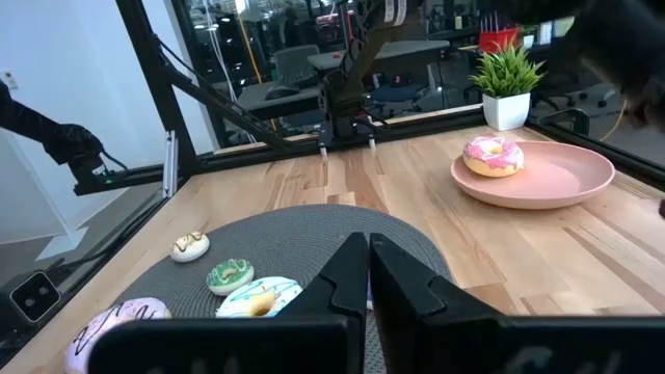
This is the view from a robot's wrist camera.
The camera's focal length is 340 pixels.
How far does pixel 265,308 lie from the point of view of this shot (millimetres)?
297 millimetres
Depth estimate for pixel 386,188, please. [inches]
21.4 inches
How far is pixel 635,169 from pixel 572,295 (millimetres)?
274 millimetres
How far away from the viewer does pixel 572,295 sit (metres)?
0.287 metres
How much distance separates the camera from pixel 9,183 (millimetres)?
2181 millimetres
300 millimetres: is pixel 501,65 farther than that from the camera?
yes
